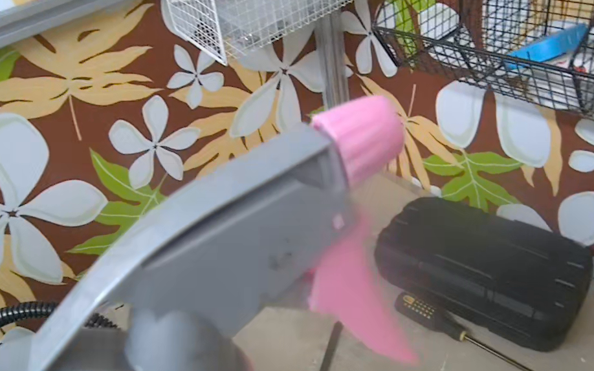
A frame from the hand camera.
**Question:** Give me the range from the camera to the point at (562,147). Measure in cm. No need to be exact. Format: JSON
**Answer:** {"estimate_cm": 58}

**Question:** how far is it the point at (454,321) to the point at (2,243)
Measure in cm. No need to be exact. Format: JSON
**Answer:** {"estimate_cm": 65}

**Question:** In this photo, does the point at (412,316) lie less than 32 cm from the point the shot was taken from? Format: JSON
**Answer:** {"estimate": false}

